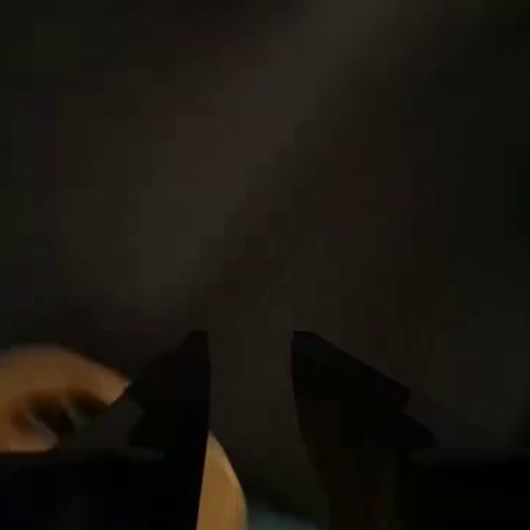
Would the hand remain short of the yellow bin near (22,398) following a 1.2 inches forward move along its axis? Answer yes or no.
Yes.
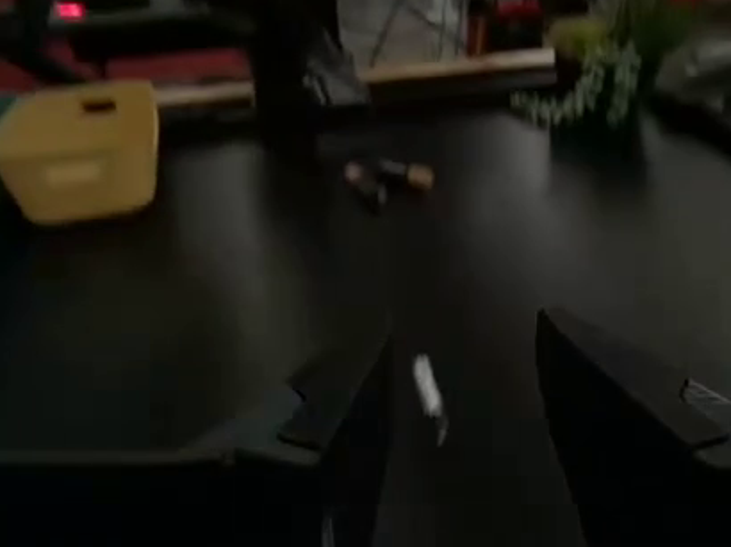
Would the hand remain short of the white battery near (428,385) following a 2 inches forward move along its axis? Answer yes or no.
Yes.
